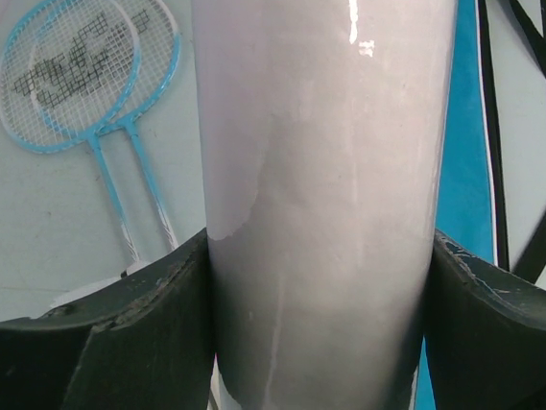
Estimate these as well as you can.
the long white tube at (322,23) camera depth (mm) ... 78
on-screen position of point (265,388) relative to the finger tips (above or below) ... below
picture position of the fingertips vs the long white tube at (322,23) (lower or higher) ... lower
